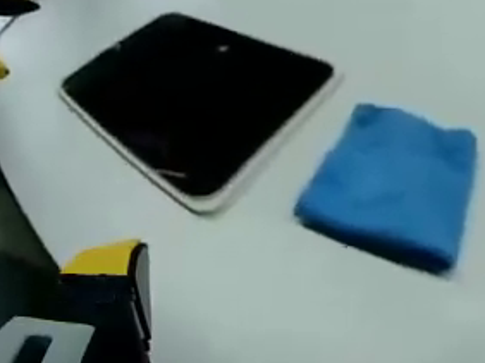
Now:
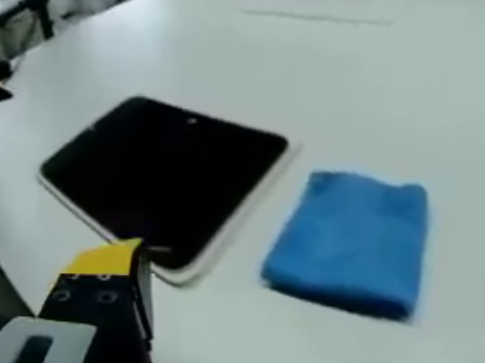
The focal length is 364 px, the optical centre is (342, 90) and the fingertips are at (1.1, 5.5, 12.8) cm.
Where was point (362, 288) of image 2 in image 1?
[402, 234]
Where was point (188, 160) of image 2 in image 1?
[223, 82]
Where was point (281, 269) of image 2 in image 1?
[317, 206]
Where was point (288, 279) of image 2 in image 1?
[323, 218]
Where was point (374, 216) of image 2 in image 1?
[419, 158]
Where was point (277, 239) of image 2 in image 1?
[315, 173]
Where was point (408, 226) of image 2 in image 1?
[454, 173]
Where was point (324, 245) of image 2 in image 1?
[365, 184]
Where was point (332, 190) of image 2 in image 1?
[378, 125]
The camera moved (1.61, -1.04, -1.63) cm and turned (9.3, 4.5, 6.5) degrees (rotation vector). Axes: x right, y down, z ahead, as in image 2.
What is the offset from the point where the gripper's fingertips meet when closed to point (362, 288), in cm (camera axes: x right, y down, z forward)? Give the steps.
In image 1: (402, 234)
Lens distortion: too large to triangulate
Estimated depth ≈ 17.5 cm
Right of the camera ≈ 1.0 cm
Down from the camera ≈ 10.6 cm
From the fingertips = (right, down, depth) - fingertips = (1.0, 10.6, 17.5) - (1.1, 5.5, 12.8) = (-0.1, 5.1, 4.7) cm
Between the fingers? no
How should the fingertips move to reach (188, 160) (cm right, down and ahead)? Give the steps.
In image 1: (223, 82)
Lens distortion: too large to triangulate
Estimated depth ≈ 28.6 cm
Right of the camera ≈ -13.1 cm
Down from the camera ≈ 6.0 cm
From the fingertips = (right, down, depth) - fingertips = (-13.1, 6.0, 28.6) - (1.1, 5.5, 12.8) = (-14.2, 0.5, 15.8) cm
Between the fingers? no
